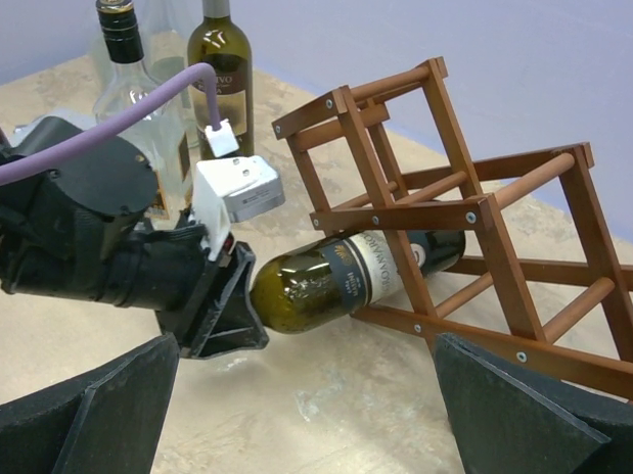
Sliding the label over to the wine rack at pixel <345, 115> would move it in the image in this vertical direction: up.
Looking at the wine bottle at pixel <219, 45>, you'd find the gripper off to the right in this shot.
Taking the label as reference, the wine bottle appears on the left side in the photo.
With respect to the wine rack at pixel <345, 115>, the wine bottle is positioned to the left in the frame.
